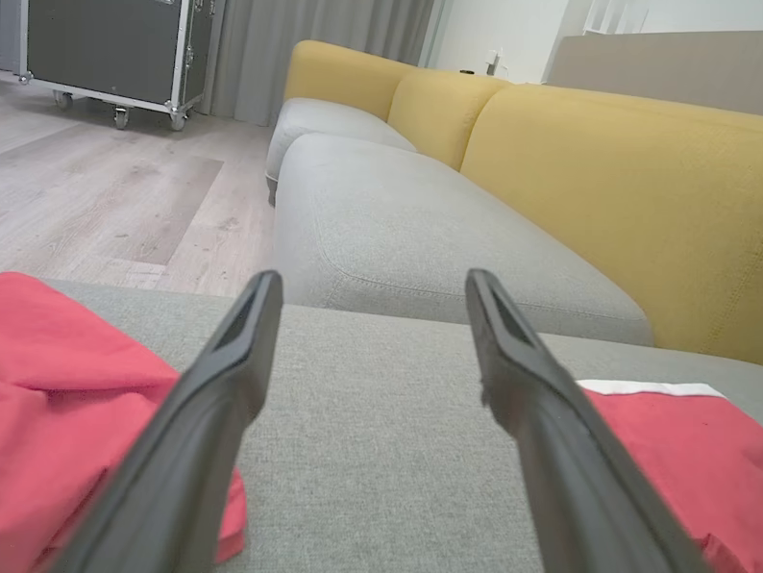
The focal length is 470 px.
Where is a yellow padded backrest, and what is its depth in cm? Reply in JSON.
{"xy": [735, 213], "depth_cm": 69.3}
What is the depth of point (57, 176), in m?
1.55
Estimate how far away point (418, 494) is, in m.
0.24
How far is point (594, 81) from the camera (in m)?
1.56
